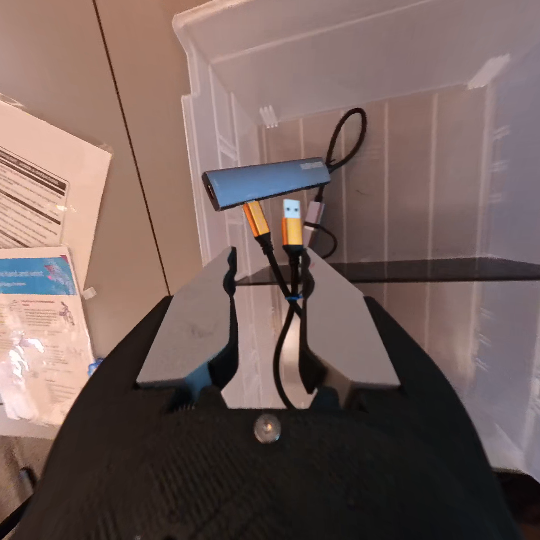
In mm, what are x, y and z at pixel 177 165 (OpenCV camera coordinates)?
(-97, -109, 235)

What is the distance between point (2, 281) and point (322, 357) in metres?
0.475

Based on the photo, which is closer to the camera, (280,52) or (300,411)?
(300,411)

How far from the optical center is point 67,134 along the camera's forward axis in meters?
0.257

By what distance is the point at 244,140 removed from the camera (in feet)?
0.612

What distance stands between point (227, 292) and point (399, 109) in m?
0.202

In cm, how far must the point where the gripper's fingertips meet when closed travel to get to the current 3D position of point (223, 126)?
8.8

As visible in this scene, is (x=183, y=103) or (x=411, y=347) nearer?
(x=411, y=347)

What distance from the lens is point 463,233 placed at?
0.619ft

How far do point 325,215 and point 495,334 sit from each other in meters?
0.165

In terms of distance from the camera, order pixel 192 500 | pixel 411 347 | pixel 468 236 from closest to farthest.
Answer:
pixel 192 500, pixel 411 347, pixel 468 236

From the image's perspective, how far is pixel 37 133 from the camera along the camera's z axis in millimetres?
266

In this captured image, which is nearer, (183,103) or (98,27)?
(183,103)

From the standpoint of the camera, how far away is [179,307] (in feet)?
0.285

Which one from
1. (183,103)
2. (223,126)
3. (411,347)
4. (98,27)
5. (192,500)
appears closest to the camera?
(192,500)

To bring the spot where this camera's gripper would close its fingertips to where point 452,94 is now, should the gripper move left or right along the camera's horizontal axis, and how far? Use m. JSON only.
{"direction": "right", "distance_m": 0.141}

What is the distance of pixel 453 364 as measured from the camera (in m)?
0.208

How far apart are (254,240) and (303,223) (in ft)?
0.170

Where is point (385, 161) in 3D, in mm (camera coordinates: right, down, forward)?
(98, -92, 192)

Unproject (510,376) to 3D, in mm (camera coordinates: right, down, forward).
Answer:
(176, 78, 166)

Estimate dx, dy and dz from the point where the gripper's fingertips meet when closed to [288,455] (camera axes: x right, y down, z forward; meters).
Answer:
(0.004, 0.052, -0.107)

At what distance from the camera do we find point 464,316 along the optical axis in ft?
0.654

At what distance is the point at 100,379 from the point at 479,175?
264mm

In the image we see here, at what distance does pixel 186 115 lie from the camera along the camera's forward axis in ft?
0.403

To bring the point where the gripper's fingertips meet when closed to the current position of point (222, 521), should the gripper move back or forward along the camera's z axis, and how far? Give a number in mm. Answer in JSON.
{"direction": "back", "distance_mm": 114}

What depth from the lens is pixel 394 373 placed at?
0.065 metres

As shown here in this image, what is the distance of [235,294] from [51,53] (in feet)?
1.103
